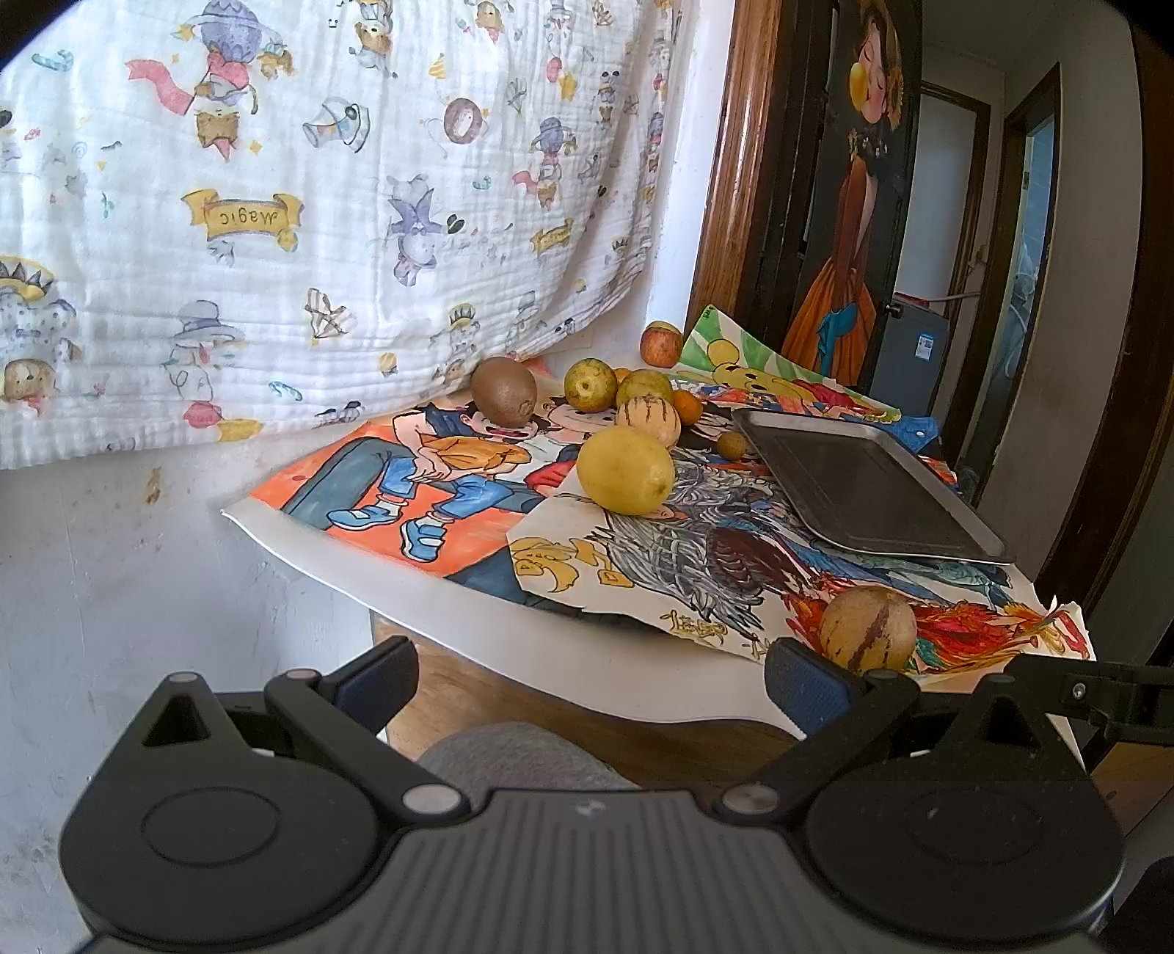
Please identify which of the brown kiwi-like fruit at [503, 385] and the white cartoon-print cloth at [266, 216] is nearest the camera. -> The white cartoon-print cloth.
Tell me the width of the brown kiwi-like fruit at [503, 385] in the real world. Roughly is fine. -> About 6 cm.
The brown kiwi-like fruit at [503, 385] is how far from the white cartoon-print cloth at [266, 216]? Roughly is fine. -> About 24 cm.
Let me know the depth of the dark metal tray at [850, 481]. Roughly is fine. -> About 47 cm.
